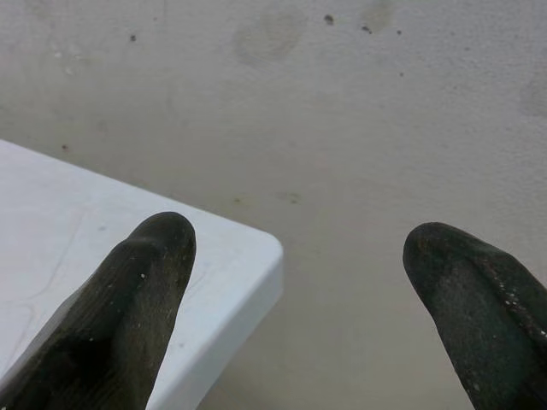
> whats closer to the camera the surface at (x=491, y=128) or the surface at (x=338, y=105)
The surface at (x=491, y=128).
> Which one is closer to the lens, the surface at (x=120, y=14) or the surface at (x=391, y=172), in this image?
The surface at (x=391, y=172).
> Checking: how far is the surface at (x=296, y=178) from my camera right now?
0.384m.
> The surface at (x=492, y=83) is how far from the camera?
0.267m.
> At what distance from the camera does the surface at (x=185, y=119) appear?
0.416m.
